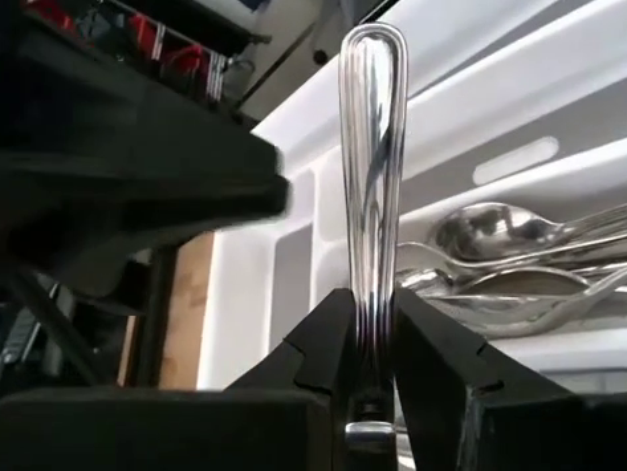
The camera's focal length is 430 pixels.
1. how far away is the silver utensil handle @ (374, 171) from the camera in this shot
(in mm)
Around 99mm.
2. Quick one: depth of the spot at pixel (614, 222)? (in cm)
Looks like 14.4cm.
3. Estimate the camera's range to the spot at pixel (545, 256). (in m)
Roughly 0.153m.
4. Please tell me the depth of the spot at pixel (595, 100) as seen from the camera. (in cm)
Roughly 17.8cm from the viewpoint.
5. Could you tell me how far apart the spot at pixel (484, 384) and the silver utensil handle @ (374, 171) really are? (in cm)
Around 5.4cm, point to point.
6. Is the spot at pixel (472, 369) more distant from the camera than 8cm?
No.
